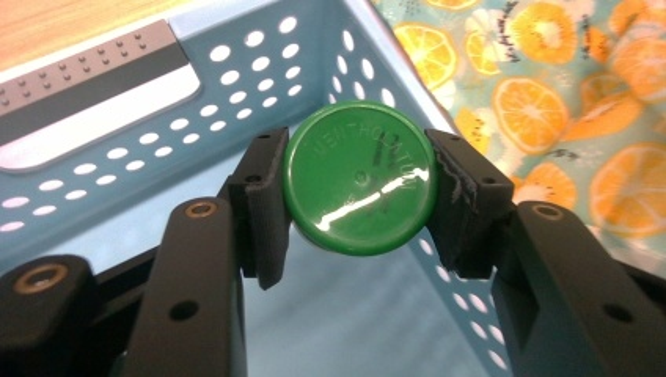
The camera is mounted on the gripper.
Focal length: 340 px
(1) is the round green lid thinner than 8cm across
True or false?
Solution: true
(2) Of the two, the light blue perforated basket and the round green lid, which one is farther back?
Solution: the light blue perforated basket
